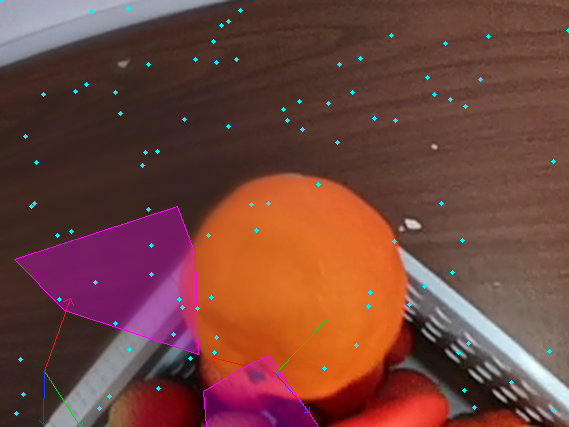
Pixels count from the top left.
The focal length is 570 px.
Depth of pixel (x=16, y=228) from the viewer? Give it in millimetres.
About 336 mm

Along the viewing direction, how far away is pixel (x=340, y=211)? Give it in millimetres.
About 171 mm

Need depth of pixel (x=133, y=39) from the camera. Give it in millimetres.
About 369 mm

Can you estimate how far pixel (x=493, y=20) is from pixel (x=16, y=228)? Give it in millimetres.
About 330 mm

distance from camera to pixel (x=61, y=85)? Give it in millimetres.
About 367 mm

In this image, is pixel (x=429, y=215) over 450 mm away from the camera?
No

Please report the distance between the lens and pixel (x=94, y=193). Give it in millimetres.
About 334 mm

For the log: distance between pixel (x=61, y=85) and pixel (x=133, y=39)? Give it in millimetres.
About 59 mm

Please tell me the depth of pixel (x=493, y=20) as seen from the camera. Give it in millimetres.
About 334 mm

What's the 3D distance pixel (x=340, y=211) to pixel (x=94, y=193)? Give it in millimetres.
About 211 mm

